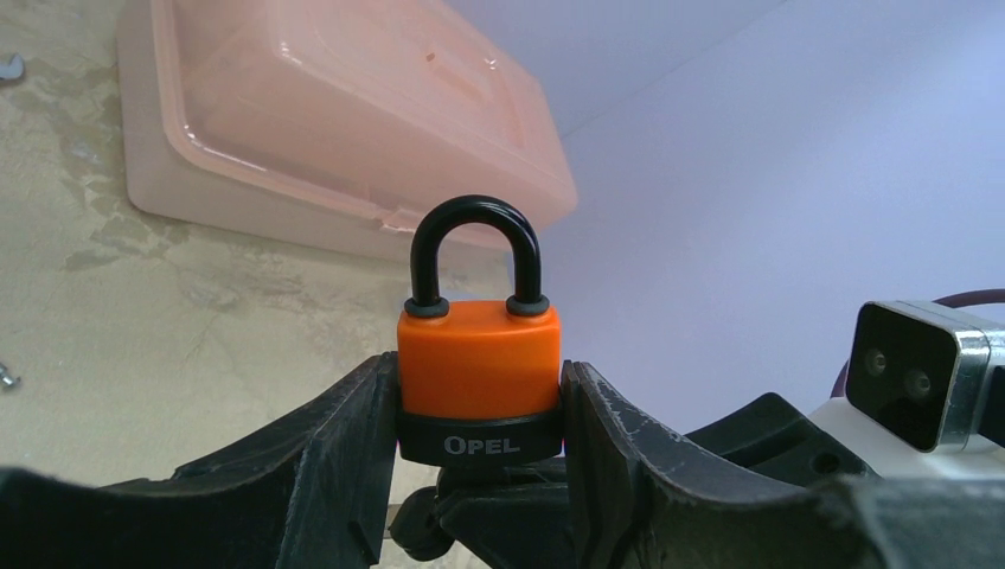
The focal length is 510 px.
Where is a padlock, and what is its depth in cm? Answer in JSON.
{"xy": [479, 417], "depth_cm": 12.8}
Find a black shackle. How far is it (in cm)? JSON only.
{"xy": [466, 210], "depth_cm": 12.1}
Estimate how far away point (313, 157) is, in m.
0.376
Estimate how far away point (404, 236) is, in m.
0.522
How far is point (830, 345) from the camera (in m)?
0.618
